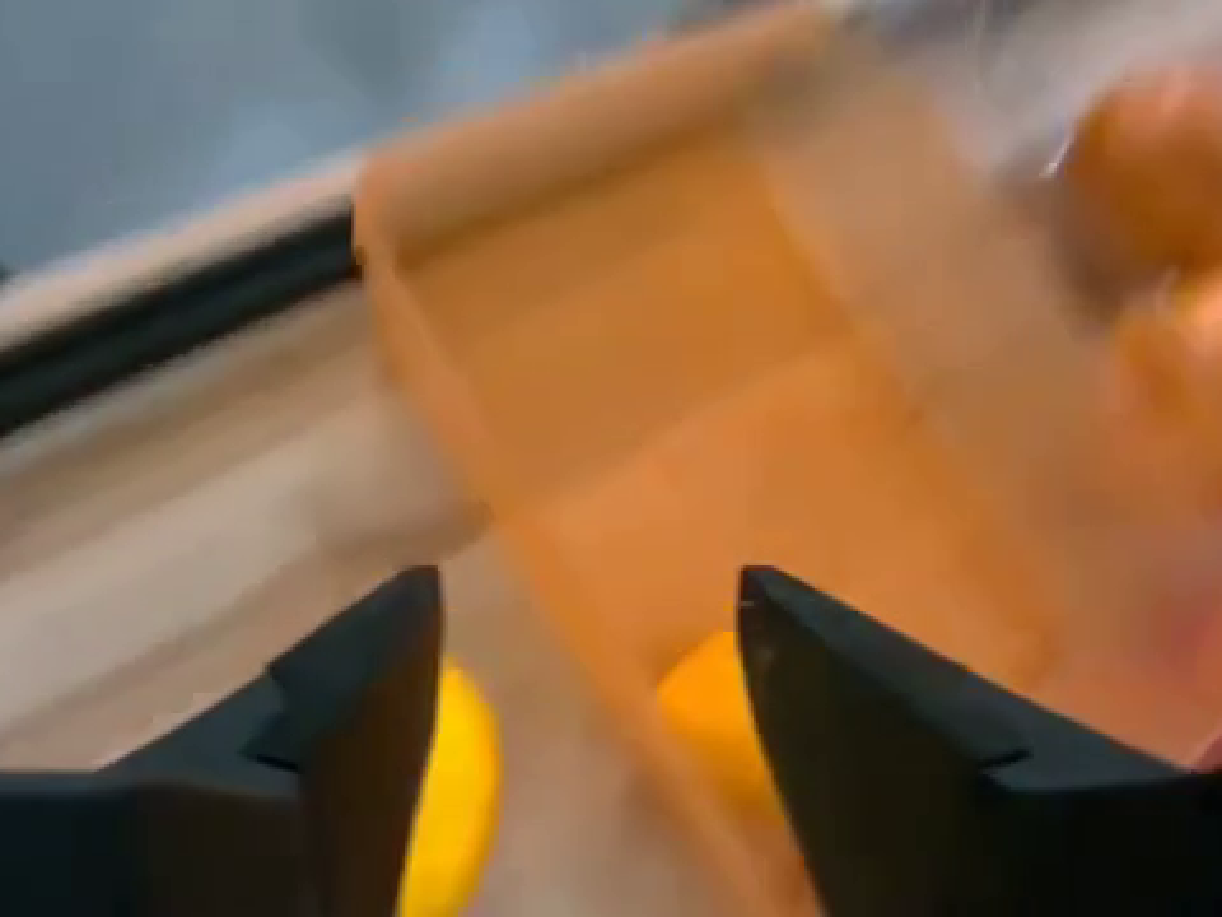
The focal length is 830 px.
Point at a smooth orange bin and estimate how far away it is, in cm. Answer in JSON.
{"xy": [719, 385], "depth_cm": 29.6}
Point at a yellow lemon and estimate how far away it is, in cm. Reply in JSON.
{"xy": [703, 701], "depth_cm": 22.9}
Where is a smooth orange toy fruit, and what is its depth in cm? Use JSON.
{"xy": [1190, 182], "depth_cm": 30.7}
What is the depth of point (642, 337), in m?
0.29
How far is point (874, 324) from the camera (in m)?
0.32
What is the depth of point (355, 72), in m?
1.28
